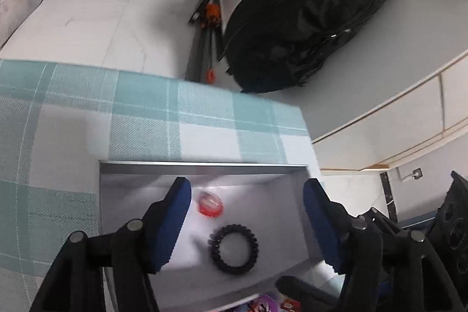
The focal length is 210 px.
What width must the gripper clear to close on the small red trinket? (Unit: centimeters)

2.6

In this image, which is closer: the shallow white box or the small red trinket?

shallow white box

